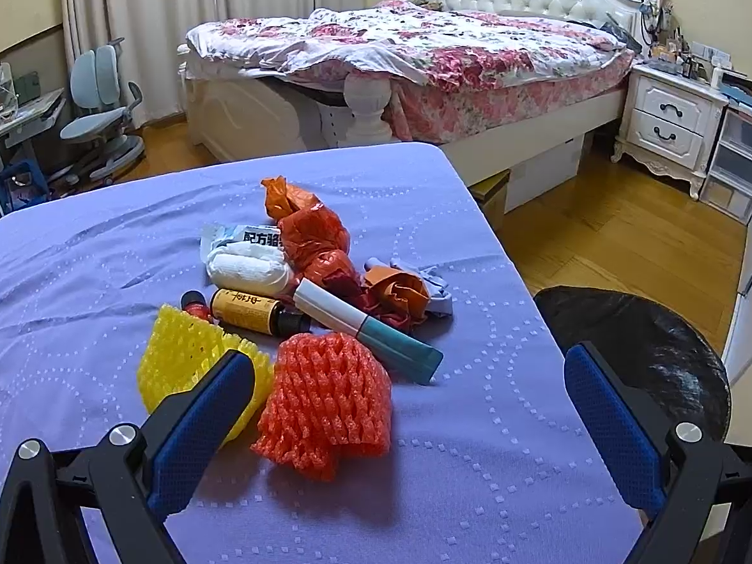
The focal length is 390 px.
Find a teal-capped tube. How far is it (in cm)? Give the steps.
Pixel: (367, 321)
Edge pixels: (294, 295), (434, 370)
Size in the image = sqrt((434 - 294)^2 + (370 - 295)^2) = 159 px
Real size: about 9.3 cm
Depth = focal length * real size / size in the image = 390 * 9.3 / 159 = 22.8 cm
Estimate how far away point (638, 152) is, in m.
1.746
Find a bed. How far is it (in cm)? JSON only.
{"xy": [415, 69], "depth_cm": 72.9}
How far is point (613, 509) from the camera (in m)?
0.142
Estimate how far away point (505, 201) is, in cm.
130.9
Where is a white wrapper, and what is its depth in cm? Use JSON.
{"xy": [246, 260], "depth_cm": 26.0}
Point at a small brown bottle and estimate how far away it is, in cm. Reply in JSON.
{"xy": [249, 310], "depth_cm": 24.0}
